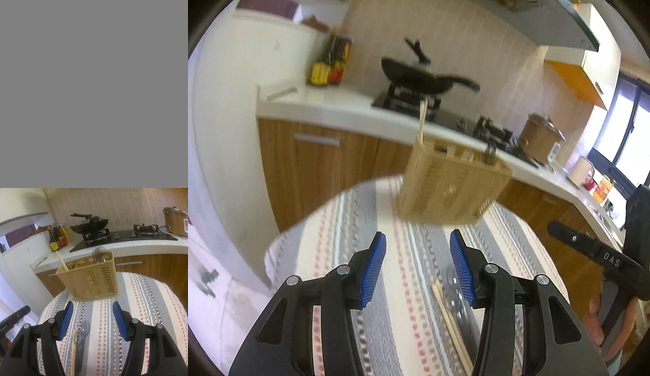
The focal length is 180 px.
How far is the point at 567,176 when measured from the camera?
101.7 cm

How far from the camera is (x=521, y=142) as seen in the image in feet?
2.878

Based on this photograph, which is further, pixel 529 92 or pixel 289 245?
pixel 529 92

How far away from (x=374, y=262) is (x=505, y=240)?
360 mm

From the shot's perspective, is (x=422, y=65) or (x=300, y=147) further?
(x=422, y=65)

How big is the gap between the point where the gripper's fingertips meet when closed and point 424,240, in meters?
0.176

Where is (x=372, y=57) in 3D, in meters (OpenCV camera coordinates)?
(-0.242, -0.711, 0.719)

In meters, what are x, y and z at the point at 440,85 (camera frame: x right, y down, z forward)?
(0.076, -0.369, 0.534)

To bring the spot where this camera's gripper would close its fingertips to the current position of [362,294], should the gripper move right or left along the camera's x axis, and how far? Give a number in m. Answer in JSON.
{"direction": "left", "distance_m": 0.025}

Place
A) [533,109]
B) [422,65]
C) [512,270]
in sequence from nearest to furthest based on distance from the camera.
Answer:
[512,270]
[422,65]
[533,109]

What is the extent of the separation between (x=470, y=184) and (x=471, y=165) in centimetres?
3.9

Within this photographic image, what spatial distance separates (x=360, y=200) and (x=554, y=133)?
997 mm

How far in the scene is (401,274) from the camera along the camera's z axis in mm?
236

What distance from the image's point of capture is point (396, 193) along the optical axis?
1.208 ft

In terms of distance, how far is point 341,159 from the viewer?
46.2 cm

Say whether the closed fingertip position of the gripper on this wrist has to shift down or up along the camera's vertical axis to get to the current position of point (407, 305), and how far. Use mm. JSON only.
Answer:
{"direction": "down", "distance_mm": 117}

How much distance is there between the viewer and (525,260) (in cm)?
32.9

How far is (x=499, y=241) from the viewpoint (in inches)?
13.91

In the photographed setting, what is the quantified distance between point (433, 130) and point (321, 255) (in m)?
0.395

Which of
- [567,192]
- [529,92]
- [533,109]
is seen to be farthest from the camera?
[533,109]

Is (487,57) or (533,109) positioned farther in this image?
(533,109)

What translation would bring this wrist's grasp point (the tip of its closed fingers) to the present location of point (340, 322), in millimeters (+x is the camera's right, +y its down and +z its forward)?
(-28, 12, -84)

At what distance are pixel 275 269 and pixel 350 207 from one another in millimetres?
170

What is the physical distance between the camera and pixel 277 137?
378 millimetres

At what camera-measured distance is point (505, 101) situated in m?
0.941

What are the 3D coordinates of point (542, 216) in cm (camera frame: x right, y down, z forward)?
(65.1, 12.9, 76.5)

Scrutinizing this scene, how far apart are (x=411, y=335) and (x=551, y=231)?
0.211 meters
